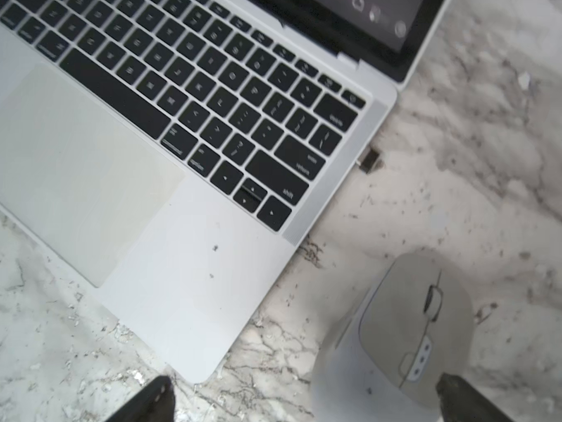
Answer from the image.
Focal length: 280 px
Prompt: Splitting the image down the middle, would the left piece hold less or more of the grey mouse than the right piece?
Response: less

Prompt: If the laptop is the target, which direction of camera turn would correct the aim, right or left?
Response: left

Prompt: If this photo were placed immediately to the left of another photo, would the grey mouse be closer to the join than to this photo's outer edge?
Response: yes

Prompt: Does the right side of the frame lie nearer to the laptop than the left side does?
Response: no

